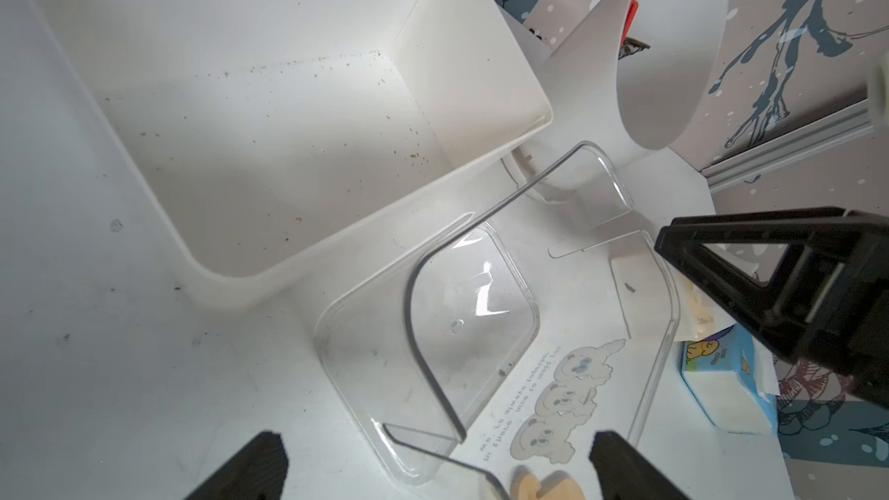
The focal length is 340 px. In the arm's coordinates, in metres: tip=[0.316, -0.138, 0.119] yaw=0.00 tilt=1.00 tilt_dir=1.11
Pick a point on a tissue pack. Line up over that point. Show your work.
Tissue pack: pixel (729, 382)
Where the gripper would land: (323, 425)
Gap right in the picture ≈ 0.433 m
Gap up in the picture ≈ 0.025 m
Picture right, in the arm's axes = (cos(yaw), sin(yaw)) = (cos(0.00), sin(0.00)) = (1.000, 0.000)
Picture up, in the arm's axes = (-sin(yaw), cos(yaw)) = (0.000, 1.000)
Move = gap right × picture right + gap up × picture up = 0.433 × (1.000, 0.000) + 0.025 × (0.000, 1.000) = (0.433, 0.025) m
Target = tip + move = (0.316, -0.138) + (0.433, 0.025) = (0.749, -0.113) m
Length of the move = √(0.433² + 0.025²) = 0.434 m
Already lined up (within 0.02 m)? 0.434 ≥ 0.02, so no
